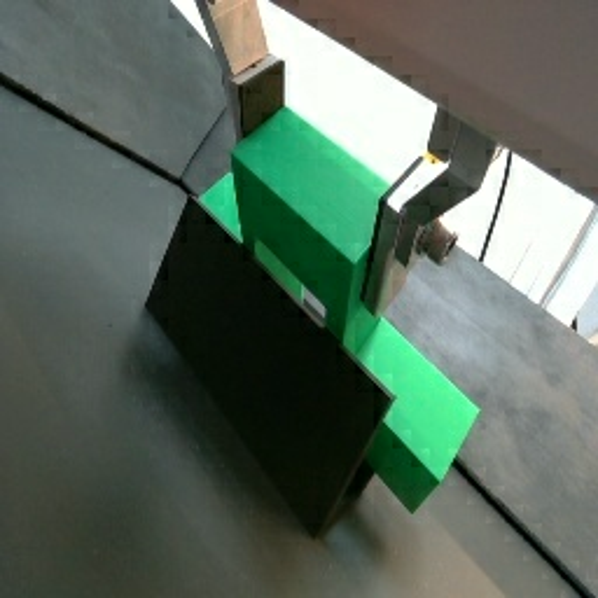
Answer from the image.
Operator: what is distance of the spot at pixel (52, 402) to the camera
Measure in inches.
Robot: 4.2 in
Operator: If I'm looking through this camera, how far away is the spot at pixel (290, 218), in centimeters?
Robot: 13.0 cm
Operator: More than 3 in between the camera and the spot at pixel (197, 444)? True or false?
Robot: True
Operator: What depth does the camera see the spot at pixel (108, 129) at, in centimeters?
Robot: 41.1 cm
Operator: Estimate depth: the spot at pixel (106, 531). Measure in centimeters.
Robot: 8.8 cm
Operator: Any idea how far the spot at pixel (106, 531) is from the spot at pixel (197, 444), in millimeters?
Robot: 46 mm
